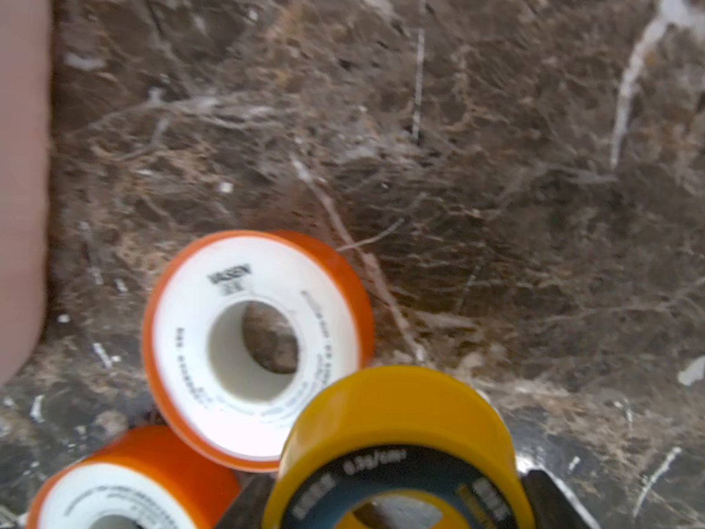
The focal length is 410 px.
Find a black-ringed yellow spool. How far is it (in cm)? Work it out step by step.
Pixel: (398, 432)
Endpoints: (270, 497), (525, 497)
Span in the image = 525 - 270 = 255 px
Actual span ≈ 4.7 cm
Depth = focal length * actual span / span in the image = 410 * 4.7 / 255 = 7.6 cm
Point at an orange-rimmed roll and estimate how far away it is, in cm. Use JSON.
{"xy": [231, 406], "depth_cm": 13.3}
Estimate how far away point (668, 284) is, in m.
0.134
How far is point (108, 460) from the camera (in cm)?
14.0
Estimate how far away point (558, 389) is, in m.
0.142
